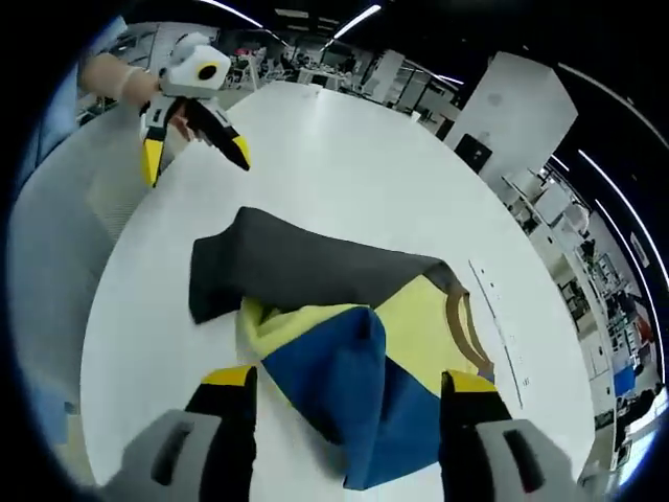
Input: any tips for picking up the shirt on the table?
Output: pinch an edge gently and lift slowly
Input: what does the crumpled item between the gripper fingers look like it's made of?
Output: it looks like it's made of soft fabric.
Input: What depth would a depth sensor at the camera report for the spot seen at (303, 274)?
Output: 19.1 cm
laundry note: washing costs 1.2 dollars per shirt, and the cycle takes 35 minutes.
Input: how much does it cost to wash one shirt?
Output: 1.2 dollars
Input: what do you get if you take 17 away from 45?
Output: taking 17 away from 45 leaves 28.
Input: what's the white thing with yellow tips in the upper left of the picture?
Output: it's another gripper, with a hand holding it.
